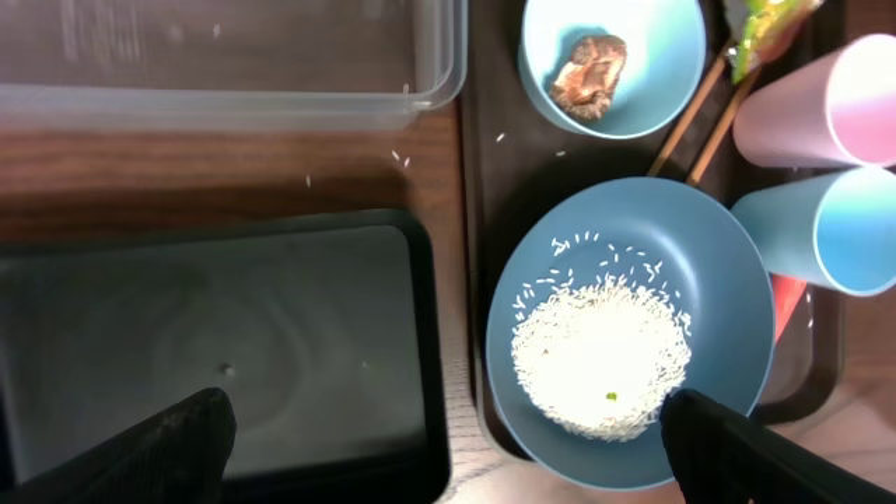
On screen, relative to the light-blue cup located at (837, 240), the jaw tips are lower.
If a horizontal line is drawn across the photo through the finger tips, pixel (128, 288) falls above it.
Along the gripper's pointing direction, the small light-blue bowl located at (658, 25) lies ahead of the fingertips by 26.7cm.
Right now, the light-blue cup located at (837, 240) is 32.6cm from the gripper tips.
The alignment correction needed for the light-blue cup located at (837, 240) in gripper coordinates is 25.4cm to the right and 5.0cm down.
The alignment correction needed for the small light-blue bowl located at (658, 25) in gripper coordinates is 13.9cm to the right and 7.6cm up.
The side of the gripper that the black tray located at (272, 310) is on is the left.
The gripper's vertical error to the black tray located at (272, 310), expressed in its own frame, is 9.0cm down.
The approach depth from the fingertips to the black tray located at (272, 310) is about 17.6cm.
